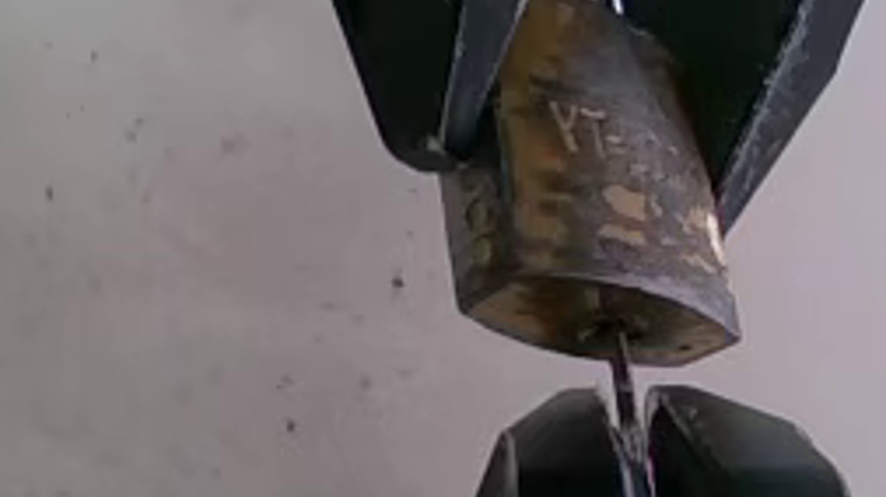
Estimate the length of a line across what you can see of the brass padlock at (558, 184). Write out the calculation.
Actual span ~ 1.9 cm
Edges: (445, 207), (699, 156)
Span in the image = sqrt((699 - 445)**2 + (207 - 156)**2) = 259 px
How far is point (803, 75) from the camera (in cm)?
10.6
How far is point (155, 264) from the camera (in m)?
0.17
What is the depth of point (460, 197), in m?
0.10
